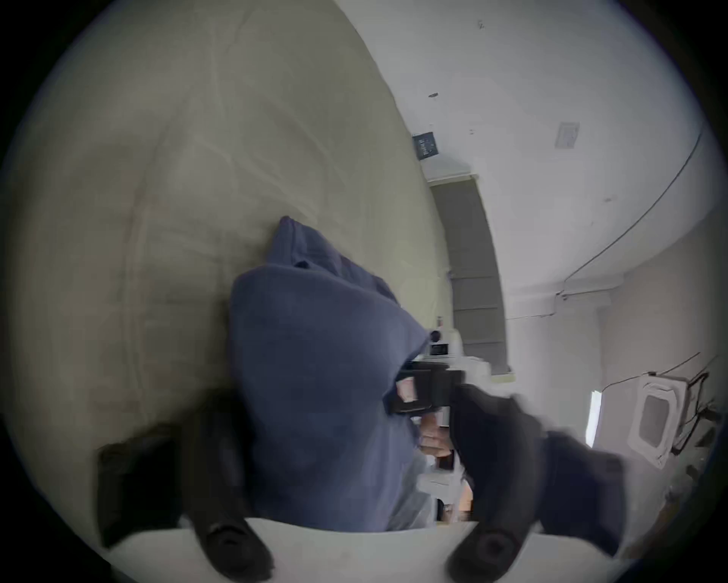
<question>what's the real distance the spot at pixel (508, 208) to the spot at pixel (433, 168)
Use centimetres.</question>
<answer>roughly 80.5cm</answer>
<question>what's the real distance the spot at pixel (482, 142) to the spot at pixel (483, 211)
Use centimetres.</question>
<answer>roughly 40.3cm</answer>
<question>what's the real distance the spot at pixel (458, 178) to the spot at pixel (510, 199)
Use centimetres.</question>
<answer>roughly 56.7cm</answer>
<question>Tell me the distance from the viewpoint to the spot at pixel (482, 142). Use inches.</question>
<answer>About 34.6in.</answer>
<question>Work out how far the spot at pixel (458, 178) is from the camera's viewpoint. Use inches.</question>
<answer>Estimated at 45.0in.</answer>
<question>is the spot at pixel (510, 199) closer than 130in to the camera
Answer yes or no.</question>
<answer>Yes</answer>
